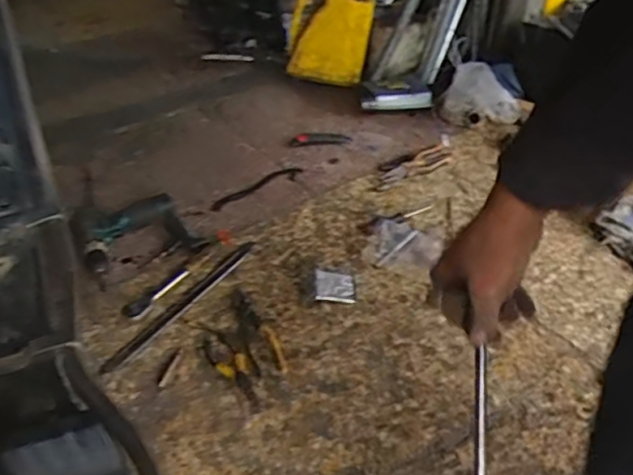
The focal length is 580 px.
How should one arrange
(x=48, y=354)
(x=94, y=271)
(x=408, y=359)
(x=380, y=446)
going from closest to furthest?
(x=48, y=354) < (x=380, y=446) < (x=408, y=359) < (x=94, y=271)

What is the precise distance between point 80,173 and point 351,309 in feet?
2.556

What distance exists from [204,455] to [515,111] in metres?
1.233

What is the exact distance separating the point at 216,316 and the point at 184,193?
1.339 ft

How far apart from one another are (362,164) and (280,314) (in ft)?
1.809

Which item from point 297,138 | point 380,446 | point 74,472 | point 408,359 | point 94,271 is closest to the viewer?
point 74,472

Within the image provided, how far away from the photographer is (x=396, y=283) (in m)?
1.148

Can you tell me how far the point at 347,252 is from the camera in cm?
121.6

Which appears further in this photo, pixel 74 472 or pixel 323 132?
pixel 323 132

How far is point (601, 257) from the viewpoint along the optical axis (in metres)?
1.223

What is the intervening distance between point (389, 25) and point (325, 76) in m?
0.251

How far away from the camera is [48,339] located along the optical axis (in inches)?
22.84

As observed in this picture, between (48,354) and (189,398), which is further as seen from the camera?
(189,398)

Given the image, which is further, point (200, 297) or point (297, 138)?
point (297, 138)

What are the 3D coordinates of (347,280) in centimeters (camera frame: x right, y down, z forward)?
(6.0, 8.5, 112.9)

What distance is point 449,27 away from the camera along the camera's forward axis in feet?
6.102

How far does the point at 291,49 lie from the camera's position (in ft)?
6.061

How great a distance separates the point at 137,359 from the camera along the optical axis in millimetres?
983

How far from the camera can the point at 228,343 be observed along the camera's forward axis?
1.006 m

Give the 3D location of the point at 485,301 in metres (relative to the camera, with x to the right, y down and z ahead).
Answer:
(0.133, 0.051, 0.454)

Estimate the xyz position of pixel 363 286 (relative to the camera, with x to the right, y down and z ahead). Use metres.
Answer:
(0.092, 0.096, 1.127)

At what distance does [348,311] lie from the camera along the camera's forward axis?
3.535 ft

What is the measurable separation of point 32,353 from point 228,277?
583mm
